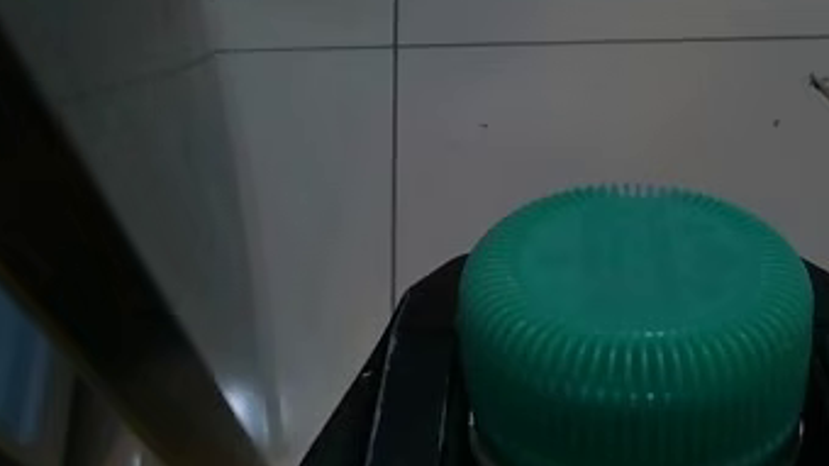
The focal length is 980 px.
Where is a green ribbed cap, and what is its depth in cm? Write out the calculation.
Location: (637, 320)
Opposite edges: (462, 352), (808, 352)
Apparent size = 808 - 462 = 346 px
True size ≈ 2.5 cm
Distance = focal length × true size / apparent size = 980 × 2.5 / 346 = 7.1 cm
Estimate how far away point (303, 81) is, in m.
0.844
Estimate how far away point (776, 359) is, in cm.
6.7
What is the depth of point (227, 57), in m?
0.850
